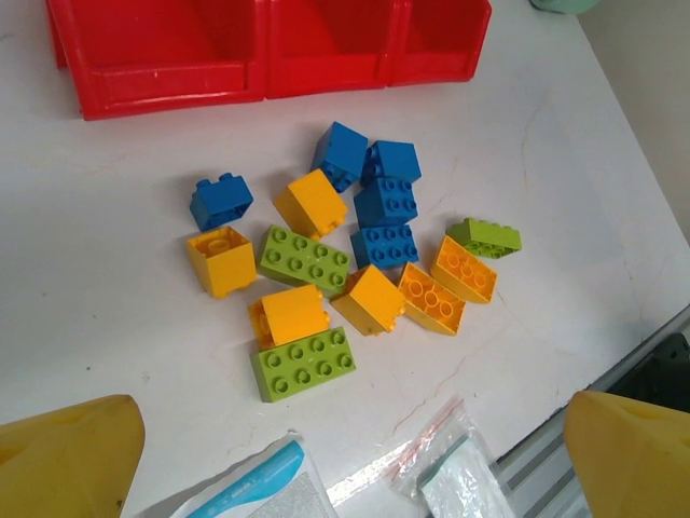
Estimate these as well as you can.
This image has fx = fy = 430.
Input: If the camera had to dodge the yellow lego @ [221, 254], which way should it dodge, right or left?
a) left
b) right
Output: b) right
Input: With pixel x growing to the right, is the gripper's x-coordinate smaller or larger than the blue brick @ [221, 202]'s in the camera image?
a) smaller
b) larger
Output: b) larger
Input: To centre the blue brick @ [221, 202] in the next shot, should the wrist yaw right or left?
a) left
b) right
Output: a) left
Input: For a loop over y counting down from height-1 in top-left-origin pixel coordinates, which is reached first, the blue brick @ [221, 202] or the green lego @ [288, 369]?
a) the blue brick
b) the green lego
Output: b) the green lego
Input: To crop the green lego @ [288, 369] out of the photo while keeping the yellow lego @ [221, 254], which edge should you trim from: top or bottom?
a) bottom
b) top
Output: a) bottom
